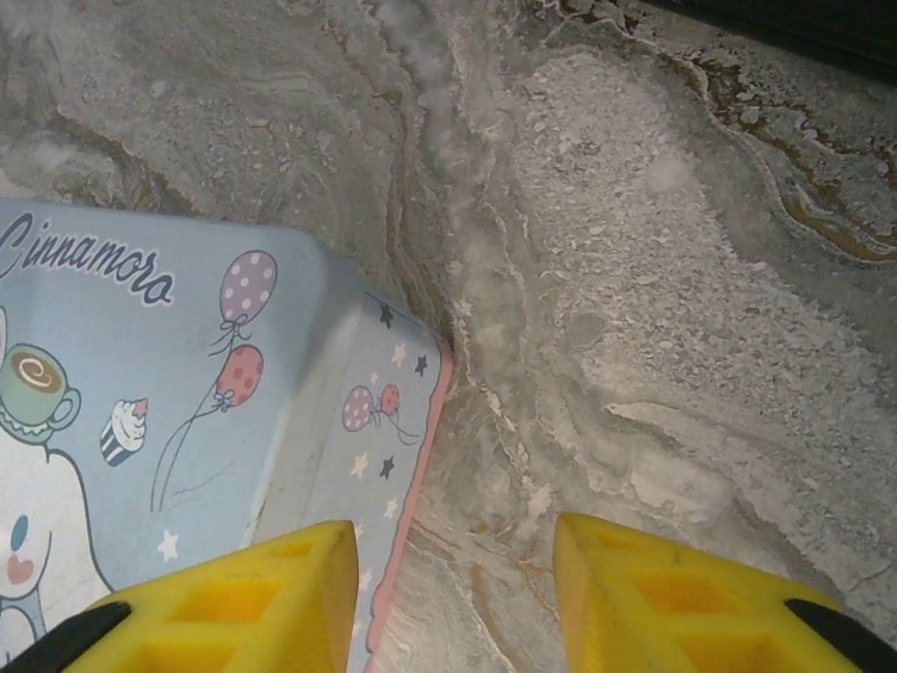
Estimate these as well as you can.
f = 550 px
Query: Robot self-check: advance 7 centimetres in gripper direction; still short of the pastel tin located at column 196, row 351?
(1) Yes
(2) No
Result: (2)
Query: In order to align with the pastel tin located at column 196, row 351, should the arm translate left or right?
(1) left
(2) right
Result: (1)
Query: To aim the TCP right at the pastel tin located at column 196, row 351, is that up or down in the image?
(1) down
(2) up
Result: (2)
